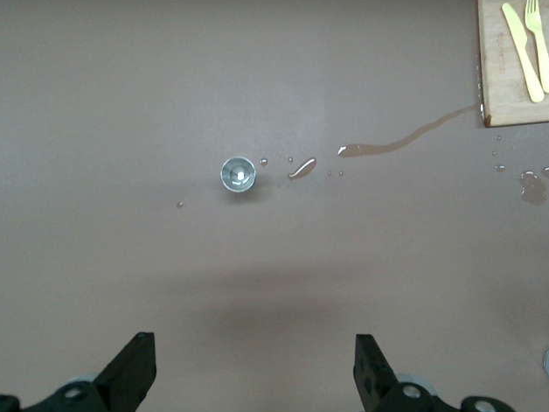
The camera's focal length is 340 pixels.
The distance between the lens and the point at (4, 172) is 56.4cm.
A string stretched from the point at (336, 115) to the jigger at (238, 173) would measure 19.3cm.
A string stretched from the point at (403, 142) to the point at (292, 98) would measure 20.5cm.
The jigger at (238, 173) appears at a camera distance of 57.4cm.
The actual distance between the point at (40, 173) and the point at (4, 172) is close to 5.8cm.
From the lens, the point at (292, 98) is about 57.1cm away.
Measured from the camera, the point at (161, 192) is 57.4cm away.
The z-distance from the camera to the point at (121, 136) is 56.6cm.
